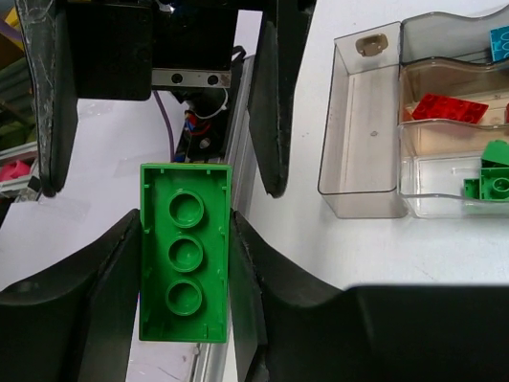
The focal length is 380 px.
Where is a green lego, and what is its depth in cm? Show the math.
Pixel: (185, 196)
Edges: (184, 341), (186, 164)
Span in pixels = sqrt((186 - 184)**2 + (341 - 164)**2) = 177 px
Physical span ~ 6.4 cm
Depth = focal length * physical span / span in pixels = 380 * 6.4 / 177 = 13.7 cm
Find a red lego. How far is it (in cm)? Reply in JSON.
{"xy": [435, 105], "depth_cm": 40.5}
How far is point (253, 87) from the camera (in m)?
0.184
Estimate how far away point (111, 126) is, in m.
0.818
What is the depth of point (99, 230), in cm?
65.5
